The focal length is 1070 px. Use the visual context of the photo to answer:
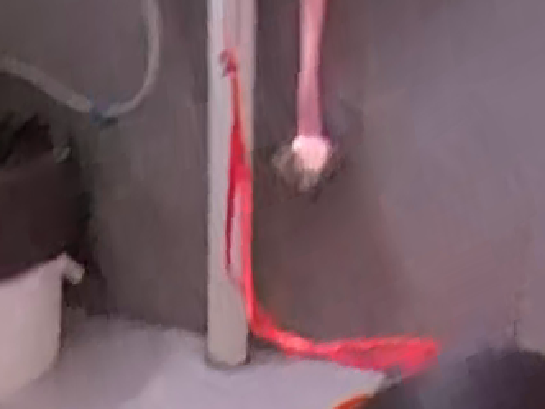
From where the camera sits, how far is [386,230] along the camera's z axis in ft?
4.02

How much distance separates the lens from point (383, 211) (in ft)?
3.99

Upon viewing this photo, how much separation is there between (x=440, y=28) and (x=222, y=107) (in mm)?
249

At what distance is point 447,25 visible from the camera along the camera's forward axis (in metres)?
1.13

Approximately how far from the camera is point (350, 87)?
115.9 cm

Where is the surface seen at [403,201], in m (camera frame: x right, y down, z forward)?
(0.149, -0.004, 1.222)

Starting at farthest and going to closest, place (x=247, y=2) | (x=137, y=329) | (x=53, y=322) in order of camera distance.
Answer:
(x=137, y=329)
(x=53, y=322)
(x=247, y=2)

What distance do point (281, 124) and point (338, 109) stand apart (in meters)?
0.07

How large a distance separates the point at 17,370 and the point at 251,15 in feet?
1.61

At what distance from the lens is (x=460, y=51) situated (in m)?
1.15

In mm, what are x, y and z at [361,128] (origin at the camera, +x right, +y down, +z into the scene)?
(99, -83, 1181)

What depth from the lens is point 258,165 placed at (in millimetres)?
1152

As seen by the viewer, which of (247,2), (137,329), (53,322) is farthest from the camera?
(137,329)

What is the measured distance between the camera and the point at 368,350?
0.99m

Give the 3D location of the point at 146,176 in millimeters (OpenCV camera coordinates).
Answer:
(-141, -31, 1209)

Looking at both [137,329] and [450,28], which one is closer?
[450,28]

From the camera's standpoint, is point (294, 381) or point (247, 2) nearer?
point (247, 2)

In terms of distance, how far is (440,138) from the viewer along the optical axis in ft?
3.92

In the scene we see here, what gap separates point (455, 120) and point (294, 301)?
27.3 centimetres

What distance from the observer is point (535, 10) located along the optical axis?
116.0 cm

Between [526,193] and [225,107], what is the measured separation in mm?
366

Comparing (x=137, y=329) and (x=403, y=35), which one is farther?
(x=137, y=329)

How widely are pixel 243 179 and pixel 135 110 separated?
206mm
